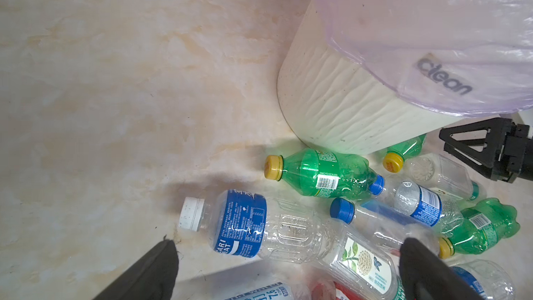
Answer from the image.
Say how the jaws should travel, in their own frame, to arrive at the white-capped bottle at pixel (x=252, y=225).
Left 3.3 cm / down 12.3 cm / forward 12.0 cm
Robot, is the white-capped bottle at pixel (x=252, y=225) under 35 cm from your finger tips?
Yes
